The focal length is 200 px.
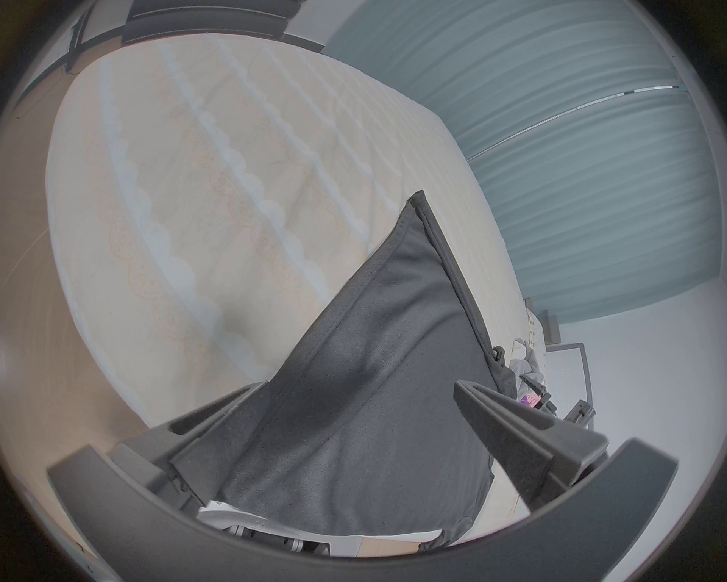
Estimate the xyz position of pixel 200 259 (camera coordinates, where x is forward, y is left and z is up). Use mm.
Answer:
(99, 99, 19)

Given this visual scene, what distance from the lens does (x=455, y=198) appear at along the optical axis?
48.2 cm

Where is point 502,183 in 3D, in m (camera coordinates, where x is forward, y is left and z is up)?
(1.129, -1.012, 0.777)

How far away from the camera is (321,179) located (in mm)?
177

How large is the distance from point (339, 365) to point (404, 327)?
0.087 m

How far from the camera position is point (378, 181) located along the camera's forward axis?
242 millimetres

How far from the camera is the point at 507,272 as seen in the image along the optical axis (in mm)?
871

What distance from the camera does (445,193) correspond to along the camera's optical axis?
1.416ft

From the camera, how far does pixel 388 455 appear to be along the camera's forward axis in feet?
0.512

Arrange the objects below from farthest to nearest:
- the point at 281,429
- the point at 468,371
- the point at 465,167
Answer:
the point at 465,167 > the point at 468,371 > the point at 281,429

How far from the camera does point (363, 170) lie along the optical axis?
0.227m

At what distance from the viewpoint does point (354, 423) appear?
141 millimetres

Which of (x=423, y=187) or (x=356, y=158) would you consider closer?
(x=356, y=158)

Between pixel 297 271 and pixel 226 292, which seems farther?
pixel 297 271

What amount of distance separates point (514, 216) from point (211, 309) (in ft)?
5.777

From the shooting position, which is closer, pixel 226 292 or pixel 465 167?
pixel 226 292

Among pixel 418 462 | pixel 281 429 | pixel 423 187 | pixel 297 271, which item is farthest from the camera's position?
pixel 423 187

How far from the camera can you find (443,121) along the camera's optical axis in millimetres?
1065

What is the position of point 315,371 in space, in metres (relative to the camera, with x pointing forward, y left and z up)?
(0.131, 0.033, -0.057)

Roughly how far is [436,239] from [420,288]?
0.106 m

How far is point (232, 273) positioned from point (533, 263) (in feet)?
6.354

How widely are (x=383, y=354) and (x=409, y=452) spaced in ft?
0.402

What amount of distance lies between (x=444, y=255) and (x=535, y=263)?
1.641 m
